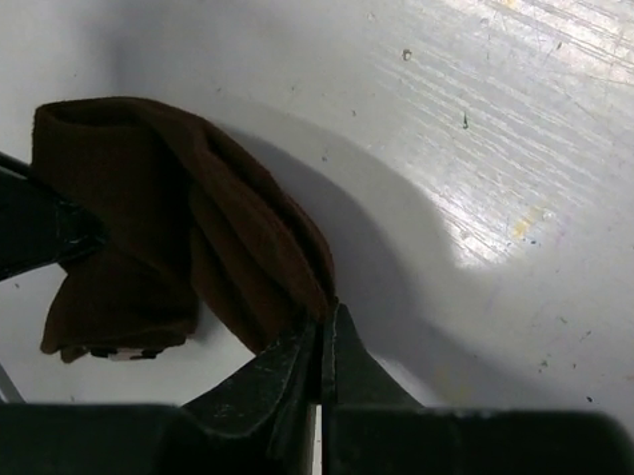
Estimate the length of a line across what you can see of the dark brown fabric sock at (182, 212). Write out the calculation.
Real size ≈ 8.6 cm
Edges: (177, 109), (188, 336)
Size in pixels = √((188 − 177)² + (336 − 109)²) = 227 px
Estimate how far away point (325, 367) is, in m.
0.097
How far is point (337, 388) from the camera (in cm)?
8.5
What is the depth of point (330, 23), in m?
0.157
